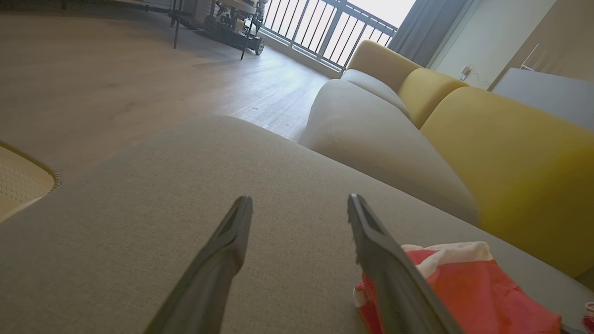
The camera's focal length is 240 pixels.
Quick one: how much further out is point <262, 63> than point <325, 214> (metres)? Leave out the unit.
2.06
What's the z-distance of point <69, 333> from the camera (metres)? Leave out the unit.
0.15
Now determine: point <284, 24> or point <51, 120>, which is farther from the camera?
point <284, 24>
I'd like the distance from the camera to point <477, 38>. In metres, please. Leave out the unit.
1.97
